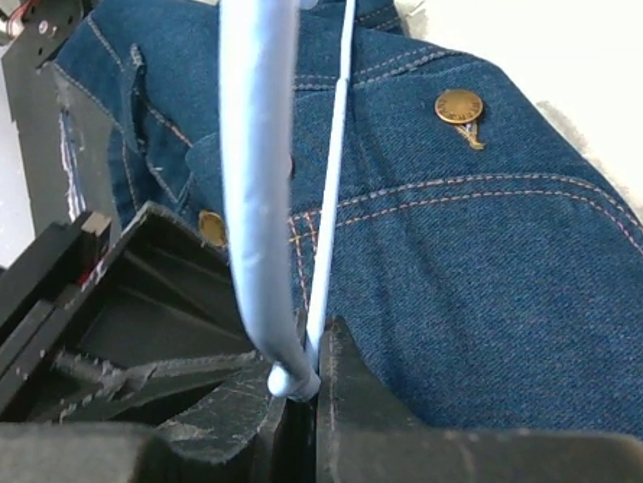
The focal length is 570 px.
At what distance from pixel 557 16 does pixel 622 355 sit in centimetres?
14.8

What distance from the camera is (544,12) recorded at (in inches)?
9.35

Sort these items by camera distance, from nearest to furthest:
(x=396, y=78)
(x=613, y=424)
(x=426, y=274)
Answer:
1. (x=613, y=424)
2. (x=426, y=274)
3. (x=396, y=78)

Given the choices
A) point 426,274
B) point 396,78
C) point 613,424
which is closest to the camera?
point 613,424

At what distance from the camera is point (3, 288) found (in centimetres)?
16.3

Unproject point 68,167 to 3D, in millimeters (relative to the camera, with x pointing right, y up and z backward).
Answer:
(-181, 53, -411)

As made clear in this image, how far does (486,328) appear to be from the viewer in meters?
0.168

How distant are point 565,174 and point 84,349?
0.526 feet

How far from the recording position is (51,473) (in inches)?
1.26

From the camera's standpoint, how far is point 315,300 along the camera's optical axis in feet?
0.456

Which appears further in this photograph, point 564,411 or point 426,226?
point 426,226

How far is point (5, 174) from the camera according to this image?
46.4 centimetres

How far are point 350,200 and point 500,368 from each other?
0.242ft

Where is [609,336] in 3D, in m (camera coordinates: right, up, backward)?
(0.082, -0.027, -0.159)

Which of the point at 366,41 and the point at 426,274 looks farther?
the point at 366,41

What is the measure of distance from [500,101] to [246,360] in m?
0.127

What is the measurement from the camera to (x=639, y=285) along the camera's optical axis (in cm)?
16.7

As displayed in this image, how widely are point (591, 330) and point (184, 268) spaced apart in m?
0.129

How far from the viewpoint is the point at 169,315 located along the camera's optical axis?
0.181m

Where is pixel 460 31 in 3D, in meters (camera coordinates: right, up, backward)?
(0.063, 0.095, -0.258)

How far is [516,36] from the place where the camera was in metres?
0.243
